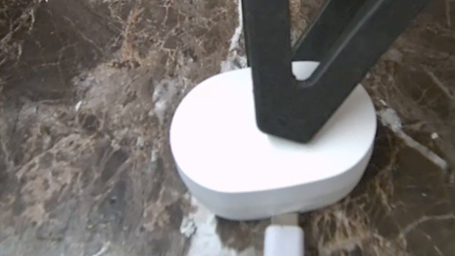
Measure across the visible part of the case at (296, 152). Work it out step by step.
Physical size ≈ 5.6 cm
Opposite edges: (169, 133), (368, 163)
Size in pixels = √((368 - 169)² + (163 - 133)²) = 201 px
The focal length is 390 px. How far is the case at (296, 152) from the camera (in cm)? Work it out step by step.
Distance = focal length · physical size / size in pixels = 390 · 5.6 / 201 = 10.9 cm
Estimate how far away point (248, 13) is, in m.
0.089
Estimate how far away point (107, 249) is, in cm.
11.4
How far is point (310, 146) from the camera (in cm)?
10.6
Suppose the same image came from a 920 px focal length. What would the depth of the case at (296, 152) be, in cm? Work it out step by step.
Distance = focal length · physical size / size in pixels = 920 · 5.6 / 201 = 25.6 cm
